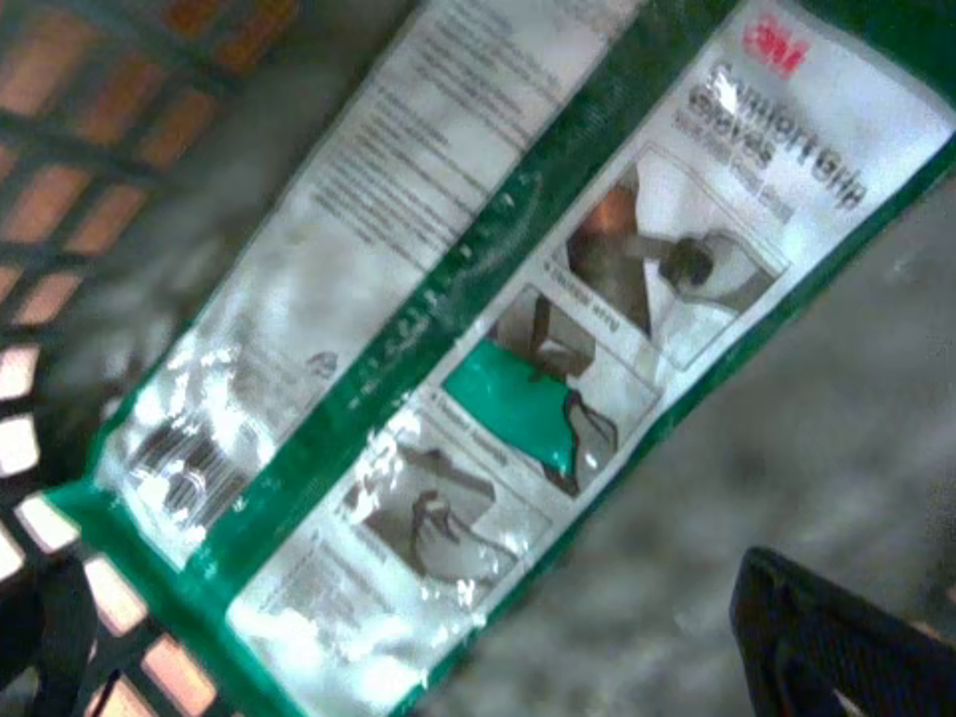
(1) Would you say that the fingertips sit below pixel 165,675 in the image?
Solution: No.
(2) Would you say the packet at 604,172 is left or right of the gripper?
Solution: In this image, the packet at 604,172 sits on the gripper's right.
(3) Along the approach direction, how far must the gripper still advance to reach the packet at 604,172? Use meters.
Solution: The forward offset of the packet at 604,172 from the gripper's fingertips along the approach axis is 0.106 m.
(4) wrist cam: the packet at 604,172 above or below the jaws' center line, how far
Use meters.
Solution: In the wrist view, the vertical jog that puts the tool tip in line with the packet at 604,172 is 0.042 m up.
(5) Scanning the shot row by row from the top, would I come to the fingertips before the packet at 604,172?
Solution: No.
